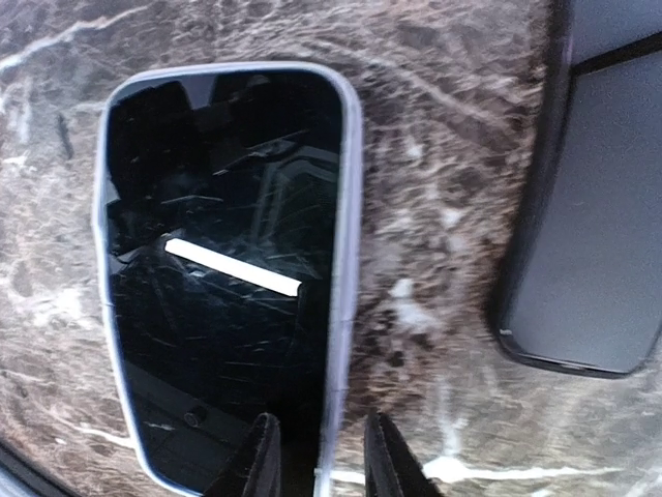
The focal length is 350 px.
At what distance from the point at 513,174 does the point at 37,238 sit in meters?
0.169

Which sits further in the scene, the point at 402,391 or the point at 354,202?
the point at 402,391

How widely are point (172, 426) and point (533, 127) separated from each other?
0.148 metres

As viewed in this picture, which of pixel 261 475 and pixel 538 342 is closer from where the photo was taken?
pixel 261 475

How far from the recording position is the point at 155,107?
0.083 metres

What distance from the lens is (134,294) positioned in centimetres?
9.4

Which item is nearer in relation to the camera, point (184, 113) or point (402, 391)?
point (184, 113)

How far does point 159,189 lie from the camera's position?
8.7cm

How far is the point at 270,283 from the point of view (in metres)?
0.088

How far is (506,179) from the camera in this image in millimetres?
91

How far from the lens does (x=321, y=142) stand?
8.0 cm

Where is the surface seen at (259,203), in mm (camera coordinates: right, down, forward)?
(-15, -11, 85)

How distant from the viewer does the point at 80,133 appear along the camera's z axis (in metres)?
0.100

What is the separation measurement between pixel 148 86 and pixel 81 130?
0.041 meters

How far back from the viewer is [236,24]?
0.294 ft

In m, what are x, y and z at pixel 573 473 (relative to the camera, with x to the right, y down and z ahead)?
(0.112, 0.099, 0.107)

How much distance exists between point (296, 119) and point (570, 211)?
7.8 centimetres
